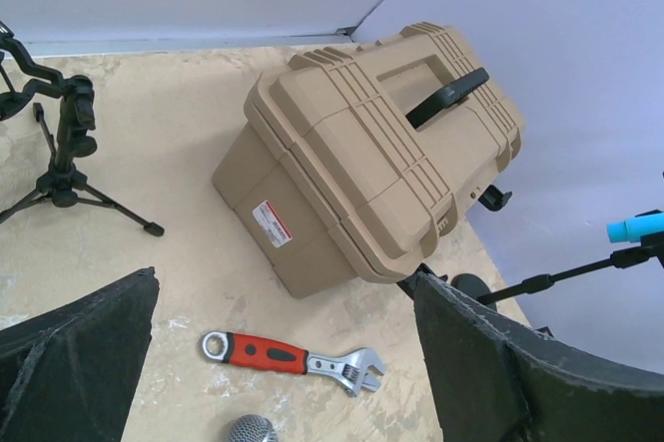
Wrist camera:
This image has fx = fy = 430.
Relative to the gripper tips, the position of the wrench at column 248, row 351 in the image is lower.
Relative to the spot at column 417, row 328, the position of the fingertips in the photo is higher.
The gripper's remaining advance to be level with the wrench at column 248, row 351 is 12.5 cm.
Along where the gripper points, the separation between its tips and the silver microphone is 4.4 cm.
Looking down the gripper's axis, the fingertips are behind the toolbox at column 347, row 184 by 20.9 cm.
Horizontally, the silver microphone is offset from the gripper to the left.
